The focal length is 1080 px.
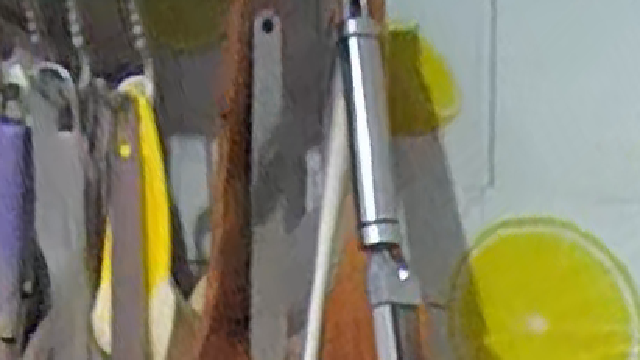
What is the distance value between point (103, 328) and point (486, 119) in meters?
0.208

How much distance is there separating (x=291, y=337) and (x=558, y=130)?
158 mm

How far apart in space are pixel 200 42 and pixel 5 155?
0.384 ft

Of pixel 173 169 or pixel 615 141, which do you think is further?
pixel 173 169

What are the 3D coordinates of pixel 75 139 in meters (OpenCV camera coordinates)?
(-0.123, -0.020, 0.549)

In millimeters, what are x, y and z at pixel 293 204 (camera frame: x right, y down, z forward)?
(-13, 12, 513)

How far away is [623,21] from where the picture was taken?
1.544 ft

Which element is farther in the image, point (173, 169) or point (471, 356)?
point (173, 169)

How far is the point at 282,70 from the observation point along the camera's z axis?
47.3cm

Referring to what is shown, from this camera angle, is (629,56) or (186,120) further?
(186,120)

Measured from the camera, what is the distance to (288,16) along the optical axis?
0.487m

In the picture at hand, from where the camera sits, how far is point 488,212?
514 mm

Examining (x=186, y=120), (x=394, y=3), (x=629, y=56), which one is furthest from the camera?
(x=186, y=120)

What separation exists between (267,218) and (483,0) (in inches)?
5.73

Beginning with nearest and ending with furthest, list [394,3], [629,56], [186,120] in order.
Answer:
[629,56] → [394,3] → [186,120]

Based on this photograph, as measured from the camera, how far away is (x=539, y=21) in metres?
0.495

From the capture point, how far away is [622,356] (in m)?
0.488

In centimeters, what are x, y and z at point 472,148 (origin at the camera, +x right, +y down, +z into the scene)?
(7.4, -1.5, 51.7)

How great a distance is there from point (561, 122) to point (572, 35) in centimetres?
4.0

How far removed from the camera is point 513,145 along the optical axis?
0.513 metres

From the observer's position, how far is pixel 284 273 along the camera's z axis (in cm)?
49.8

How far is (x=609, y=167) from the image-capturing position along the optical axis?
0.481 metres
